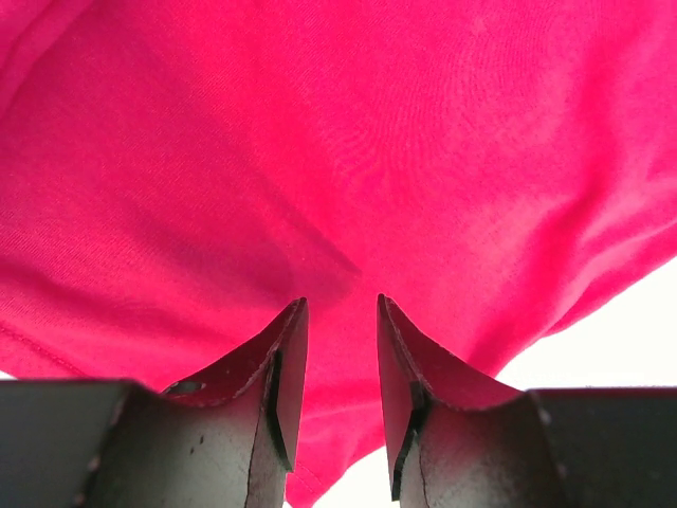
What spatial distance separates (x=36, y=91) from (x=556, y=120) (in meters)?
0.15

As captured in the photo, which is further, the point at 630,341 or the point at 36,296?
the point at 630,341

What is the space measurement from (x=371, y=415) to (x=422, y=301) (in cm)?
7.5

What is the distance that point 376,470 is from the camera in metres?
0.24

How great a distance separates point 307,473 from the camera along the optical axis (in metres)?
0.23

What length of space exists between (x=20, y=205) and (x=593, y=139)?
17.9 cm

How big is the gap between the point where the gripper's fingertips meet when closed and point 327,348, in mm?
34

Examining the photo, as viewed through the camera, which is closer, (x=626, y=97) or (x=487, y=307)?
(x=626, y=97)

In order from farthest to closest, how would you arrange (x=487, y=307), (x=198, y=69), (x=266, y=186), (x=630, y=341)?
(x=630, y=341), (x=487, y=307), (x=266, y=186), (x=198, y=69)

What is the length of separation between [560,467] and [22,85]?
0.429 feet

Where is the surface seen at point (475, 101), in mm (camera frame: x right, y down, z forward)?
(39, -46, 124)

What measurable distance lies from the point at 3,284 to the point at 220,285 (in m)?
0.07

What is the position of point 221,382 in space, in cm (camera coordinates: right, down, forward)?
(-2.3, 2.3, 7.6)

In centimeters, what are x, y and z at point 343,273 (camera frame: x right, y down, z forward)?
(0.0, 0.7, 15.5)

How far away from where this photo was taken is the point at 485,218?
150 mm

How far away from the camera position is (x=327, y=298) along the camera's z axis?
16.0 cm

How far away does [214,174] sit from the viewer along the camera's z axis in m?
0.12

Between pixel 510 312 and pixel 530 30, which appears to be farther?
pixel 510 312

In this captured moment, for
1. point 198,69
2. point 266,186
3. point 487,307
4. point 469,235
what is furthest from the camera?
point 487,307

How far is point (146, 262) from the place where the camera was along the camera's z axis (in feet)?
0.46

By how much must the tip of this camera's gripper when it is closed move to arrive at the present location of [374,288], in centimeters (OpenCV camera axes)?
(1.3, -0.6, 1.2)

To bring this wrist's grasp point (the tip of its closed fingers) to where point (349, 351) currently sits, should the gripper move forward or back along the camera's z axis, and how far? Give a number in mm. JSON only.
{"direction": "forward", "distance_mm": 29}

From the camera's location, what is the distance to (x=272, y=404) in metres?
0.08

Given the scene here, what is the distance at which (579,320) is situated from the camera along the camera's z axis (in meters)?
0.19

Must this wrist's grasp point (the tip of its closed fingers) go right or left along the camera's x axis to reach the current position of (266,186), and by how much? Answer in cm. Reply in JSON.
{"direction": "left", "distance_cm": 2.3}

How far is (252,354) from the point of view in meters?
0.09

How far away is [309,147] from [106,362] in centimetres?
11.6
